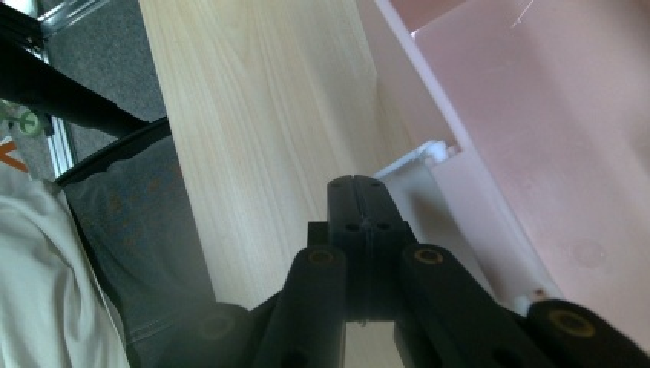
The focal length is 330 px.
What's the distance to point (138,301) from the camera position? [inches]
From the lens, point (138,301) is about 12.6 inches away.
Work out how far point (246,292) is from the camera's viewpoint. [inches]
The distance between the lens and point (246,292) is 8.7 inches.
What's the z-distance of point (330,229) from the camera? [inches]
From the viewpoint of this photo, point (330,229) is 3.3 inches away.
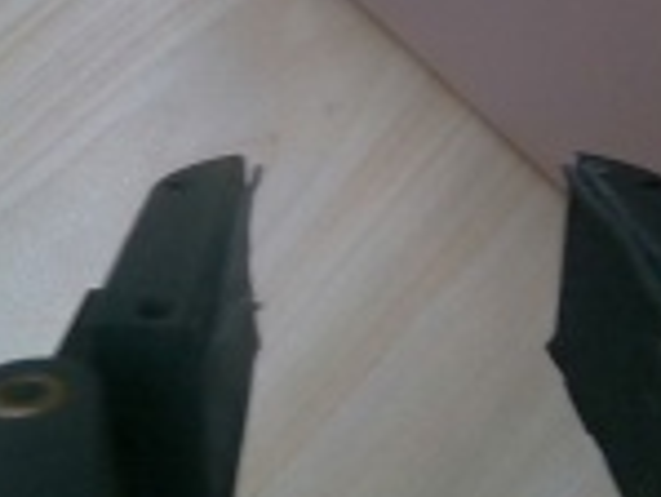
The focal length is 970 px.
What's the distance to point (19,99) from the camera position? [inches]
From the lens, point (19,99) is about 7.7 inches away.
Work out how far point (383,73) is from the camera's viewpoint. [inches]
The distance between the lens and point (383,73) is 8.3 inches.
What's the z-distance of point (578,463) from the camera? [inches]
From the viewpoint of this photo, point (578,463) is 7.9 inches away.
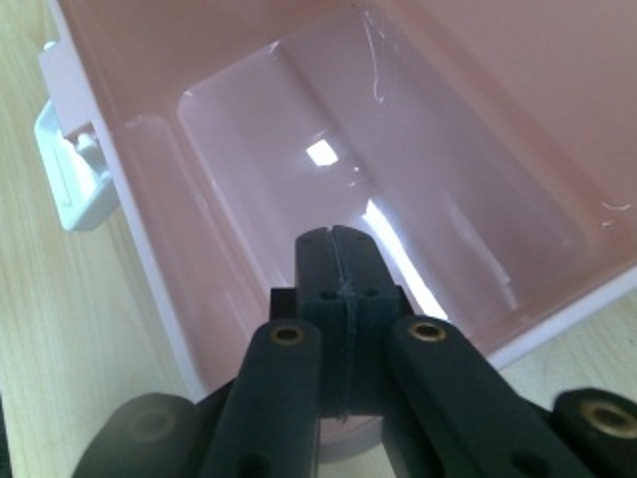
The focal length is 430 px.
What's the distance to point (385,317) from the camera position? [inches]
From the lens, point (385,317) is about 3.2 inches away.
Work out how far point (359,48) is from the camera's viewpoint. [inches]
The distance between the lens and point (359,48) is 10.1 inches.
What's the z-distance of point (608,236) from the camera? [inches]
From the viewpoint of this photo, point (608,236) is 8.0 inches away.
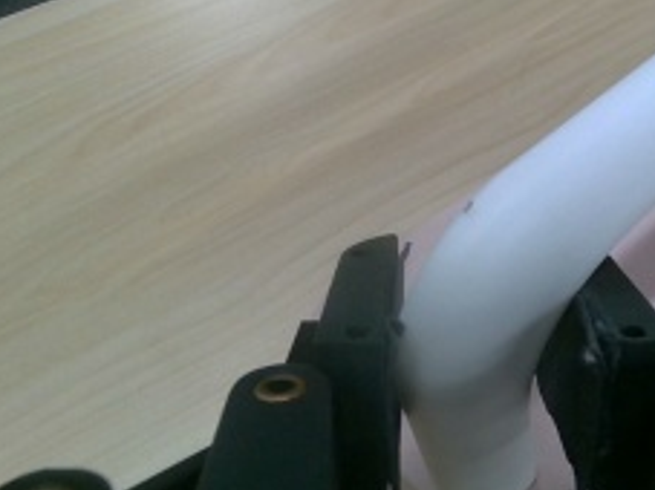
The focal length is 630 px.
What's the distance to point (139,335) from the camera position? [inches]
From the lens, point (139,335) is about 12.9 inches away.
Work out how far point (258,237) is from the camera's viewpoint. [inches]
The distance between the lens and point (258,237) is 13.7 inches.
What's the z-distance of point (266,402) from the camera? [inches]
From the viewpoint of this photo, point (266,402) is 2.7 inches away.
